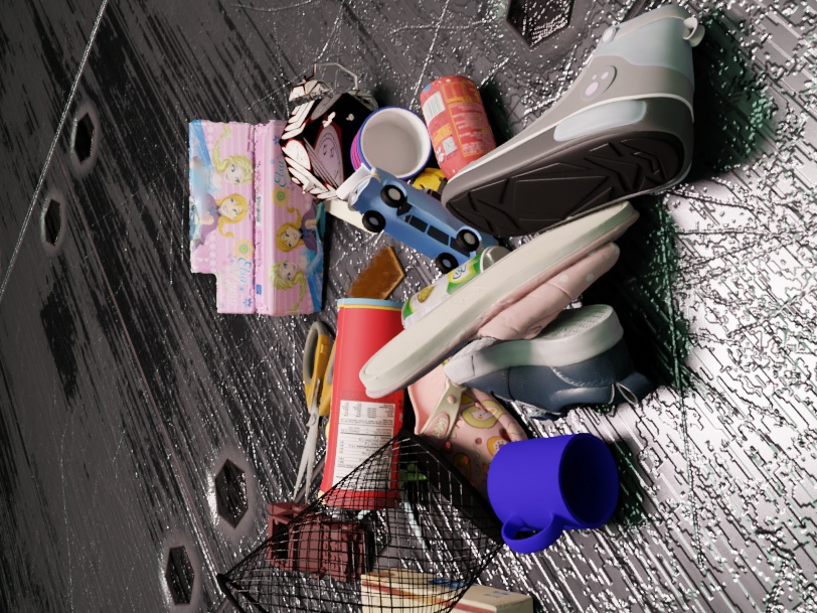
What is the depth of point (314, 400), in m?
1.07
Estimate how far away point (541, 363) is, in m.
0.77
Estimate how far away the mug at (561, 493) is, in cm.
79.4
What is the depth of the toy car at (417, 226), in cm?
90.1
